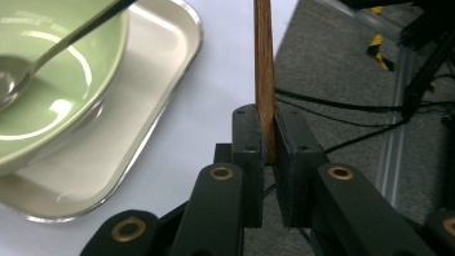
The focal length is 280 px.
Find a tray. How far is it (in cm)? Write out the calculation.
Pixel: (67, 181)
Endpoints: (19, 213), (197, 16)
Apparent span = sqrt((197 - 19)**2 + (213 - 16)**2) = 266 px
Real span ~ 14.4 cm
Distance from the camera = focal length * real span / apparent span = 280 * 14.4 / 266 = 15.2 cm
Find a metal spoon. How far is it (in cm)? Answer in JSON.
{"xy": [0, 74], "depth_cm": 13.9}
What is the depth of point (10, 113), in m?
0.145
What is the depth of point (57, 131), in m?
0.098
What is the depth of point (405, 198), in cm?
91.7
